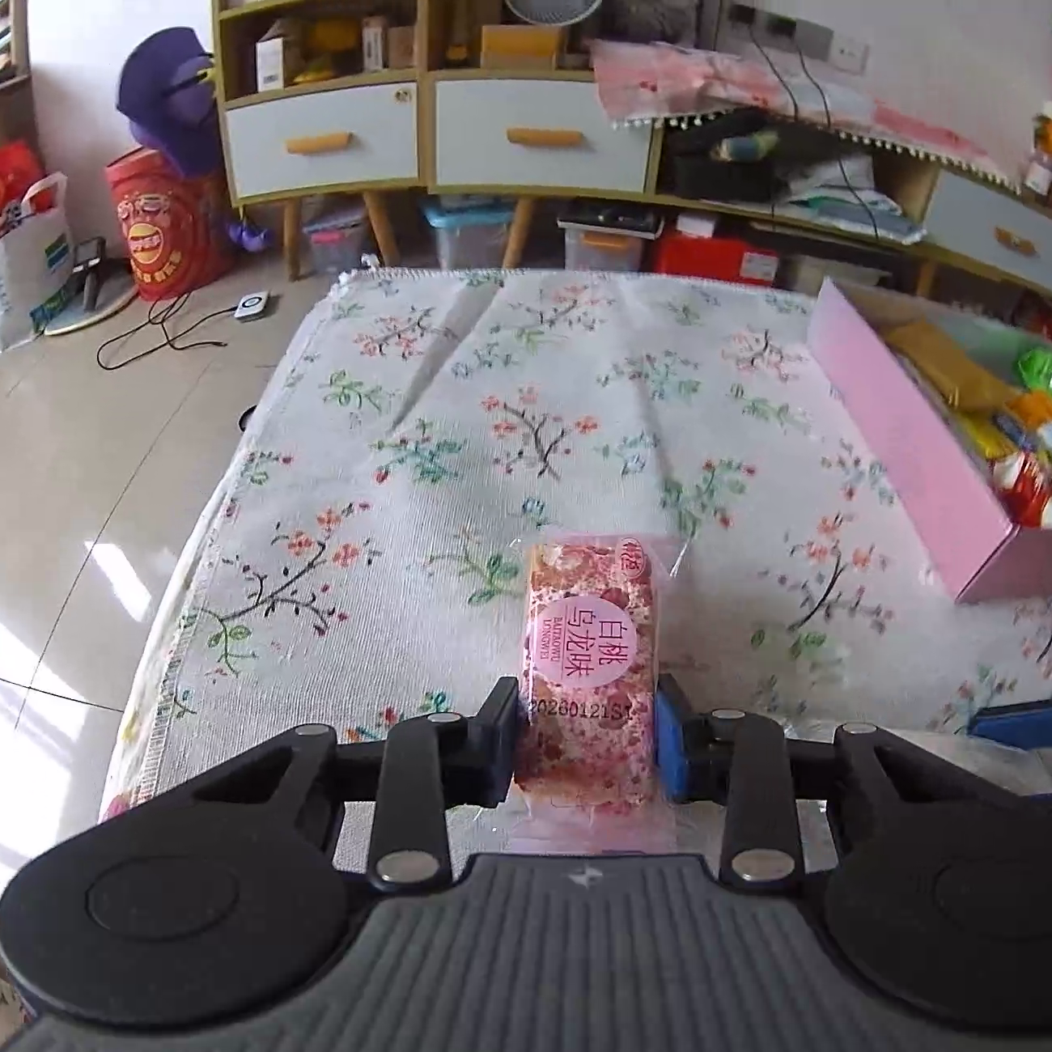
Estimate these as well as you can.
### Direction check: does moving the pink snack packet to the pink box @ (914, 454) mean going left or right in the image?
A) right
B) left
A)

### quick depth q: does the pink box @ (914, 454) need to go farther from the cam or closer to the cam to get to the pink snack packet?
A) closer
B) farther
A)

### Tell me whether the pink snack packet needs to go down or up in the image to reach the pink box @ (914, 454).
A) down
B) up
B)

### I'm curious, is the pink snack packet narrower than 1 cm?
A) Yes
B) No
B)

